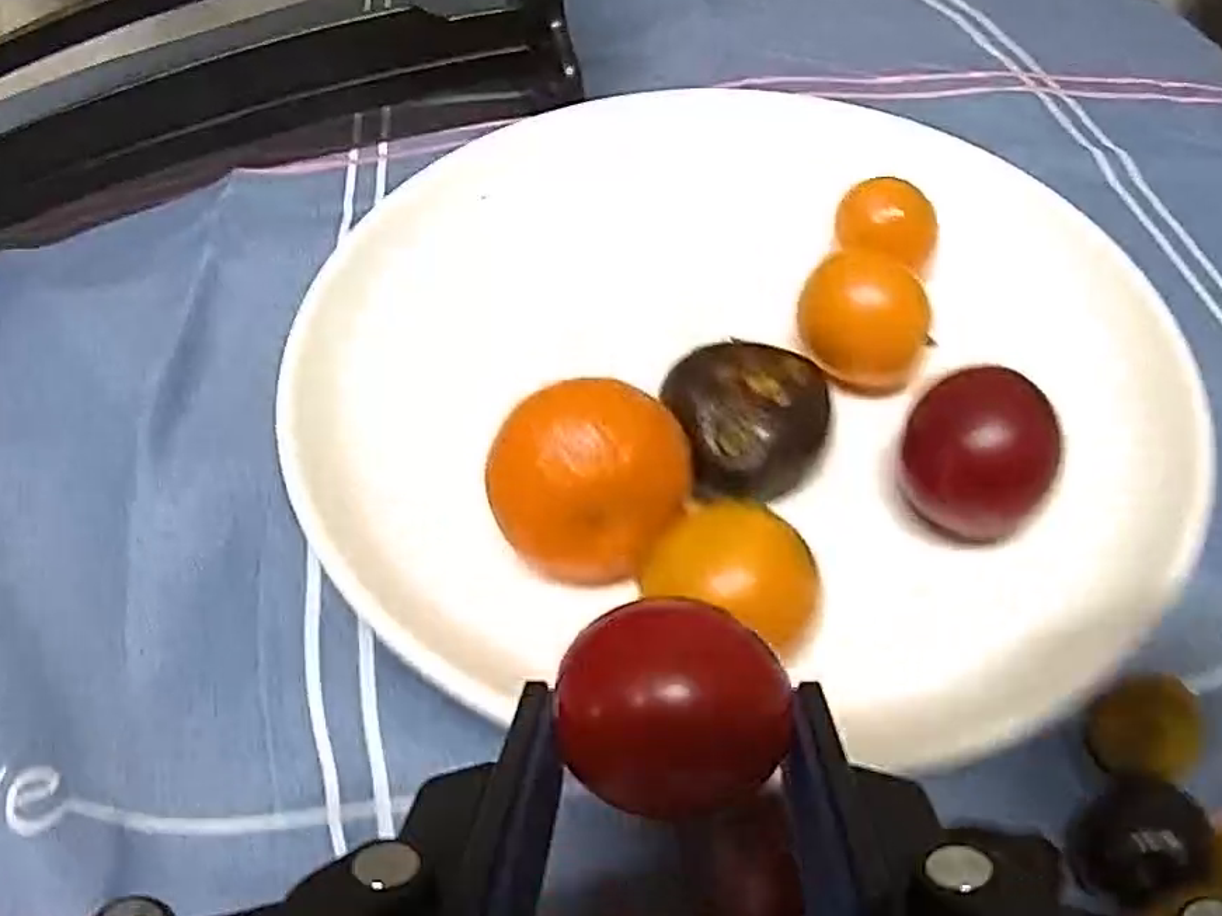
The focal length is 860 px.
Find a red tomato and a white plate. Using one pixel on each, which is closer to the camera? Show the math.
Red tomato: at (671, 706), depth ~ 10.3 cm
White plate: at (601, 237), depth ~ 28.1 cm
Compare the depths: 10.3 < 28.1
Closer to the camera: red tomato
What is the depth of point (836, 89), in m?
0.346
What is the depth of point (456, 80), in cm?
32.3
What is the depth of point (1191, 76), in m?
0.375
